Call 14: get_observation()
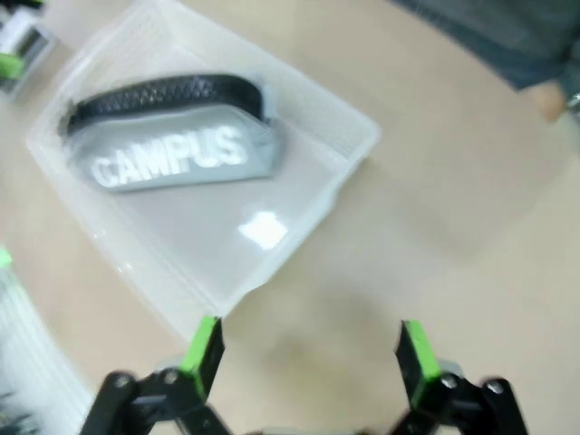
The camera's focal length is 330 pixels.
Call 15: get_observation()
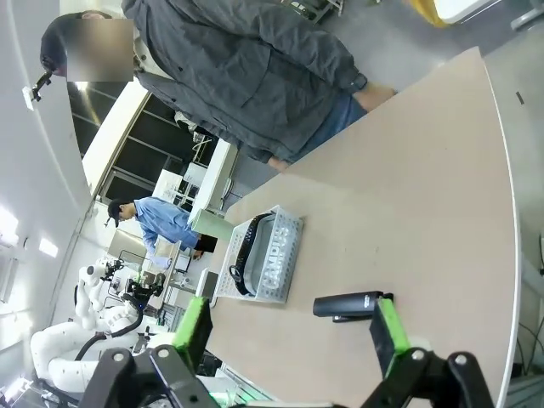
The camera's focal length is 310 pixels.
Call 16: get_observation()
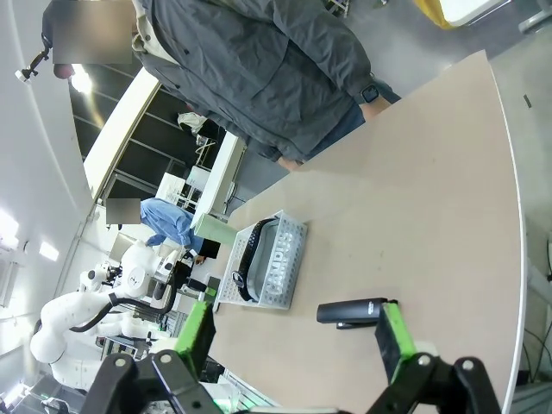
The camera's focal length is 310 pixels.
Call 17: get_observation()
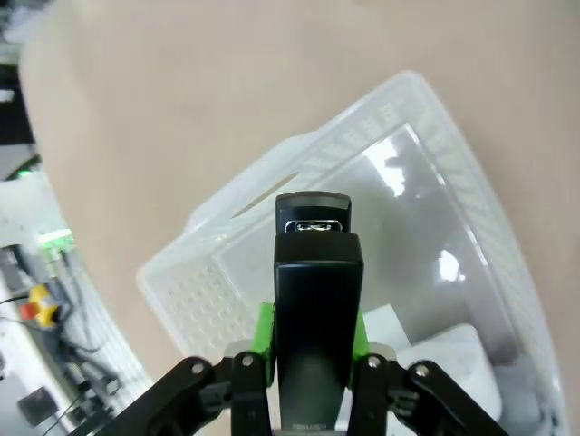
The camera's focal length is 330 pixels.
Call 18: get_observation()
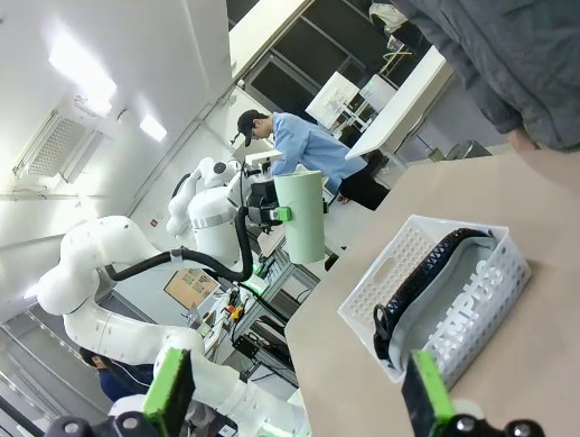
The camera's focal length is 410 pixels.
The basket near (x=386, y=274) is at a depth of 0.686m.
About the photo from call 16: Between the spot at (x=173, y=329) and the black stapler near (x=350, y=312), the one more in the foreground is the black stapler near (x=350, y=312).
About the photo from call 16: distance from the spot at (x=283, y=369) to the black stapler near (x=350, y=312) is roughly 0.243m
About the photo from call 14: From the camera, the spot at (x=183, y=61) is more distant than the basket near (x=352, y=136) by 0.083m.
